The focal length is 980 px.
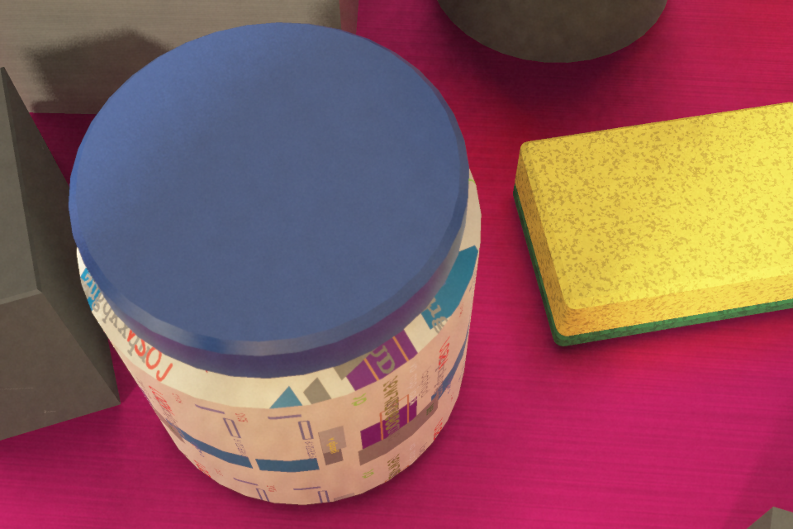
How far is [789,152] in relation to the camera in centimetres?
28.6

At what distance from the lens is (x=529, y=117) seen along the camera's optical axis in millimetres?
327

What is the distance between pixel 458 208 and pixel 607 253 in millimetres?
87

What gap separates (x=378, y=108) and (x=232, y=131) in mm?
31

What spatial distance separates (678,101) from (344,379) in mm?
186

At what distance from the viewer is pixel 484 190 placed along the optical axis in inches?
12.32

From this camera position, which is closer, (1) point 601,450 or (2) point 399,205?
(2) point 399,205

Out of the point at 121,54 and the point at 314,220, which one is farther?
the point at 121,54

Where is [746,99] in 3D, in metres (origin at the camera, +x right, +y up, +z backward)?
(0.118, 0.055, -0.330)

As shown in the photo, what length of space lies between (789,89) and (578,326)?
0.126 metres

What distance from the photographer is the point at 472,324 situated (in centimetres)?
29.0

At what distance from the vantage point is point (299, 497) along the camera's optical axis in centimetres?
25.2

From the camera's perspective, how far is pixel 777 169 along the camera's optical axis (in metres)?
0.283

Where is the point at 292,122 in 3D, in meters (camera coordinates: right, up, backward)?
(-0.022, 0.030, -0.207)

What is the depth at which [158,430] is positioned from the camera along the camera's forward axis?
0.275m

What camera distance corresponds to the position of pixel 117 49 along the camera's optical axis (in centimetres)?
30.0

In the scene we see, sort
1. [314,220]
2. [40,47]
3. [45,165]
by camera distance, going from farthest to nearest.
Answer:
[40,47] → [45,165] → [314,220]

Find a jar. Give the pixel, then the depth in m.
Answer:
(283, 254), 0.191 m
